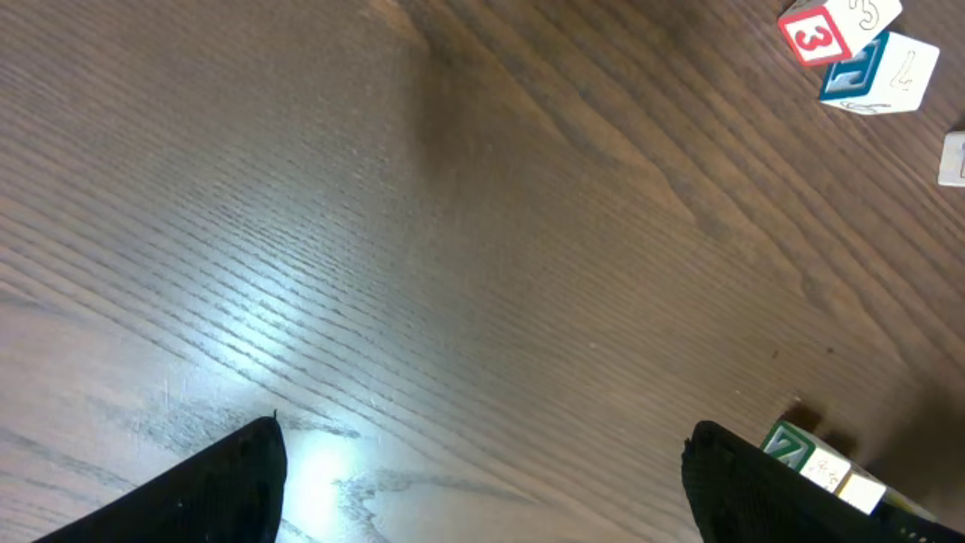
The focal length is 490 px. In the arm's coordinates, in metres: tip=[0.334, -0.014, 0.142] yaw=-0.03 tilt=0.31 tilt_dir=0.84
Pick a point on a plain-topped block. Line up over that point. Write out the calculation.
Plain-topped block: at (876, 83)
Where the gripper would land: (420, 271)
Offset right in the picture ≈ 0.216 m
Offset up in the picture ≈ 0.094 m
Picture right, in the arm's axes = (cos(yaw), sin(yaw)) = (cos(-0.03), sin(-0.03)) = (1.000, -0.030)
Picture up, in the arm's axes = (-sin(yaw), cos(yaw)) = (0.030, 1.000)
Move = offset right * picture right + offset up * picture up = 0.216 * (1.000, -0.030) + 0.094 * (0.030, 1.000) = (0.219, 0.088) m
Target = tip + move = (0.334, -0.014) + (0.219, 0.088) = (0.553, 0.074) m
Distance to move = sqrt(0.219^2 + 0.088^2) = 0.236 m
Lined up to begin with (within 0.02 m)? 0.236 >= 0.02, so no
